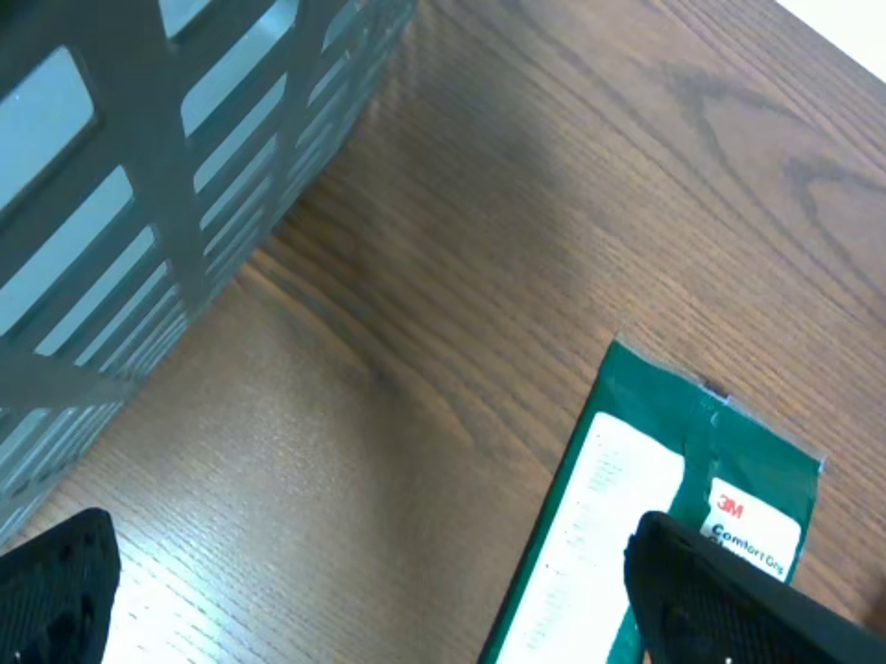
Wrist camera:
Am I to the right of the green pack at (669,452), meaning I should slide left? No.
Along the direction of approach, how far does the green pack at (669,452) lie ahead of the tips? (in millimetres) About 177 millimetres.
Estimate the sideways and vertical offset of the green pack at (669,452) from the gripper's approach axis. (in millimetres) Right 154 millimetres; down 117 millimetres.
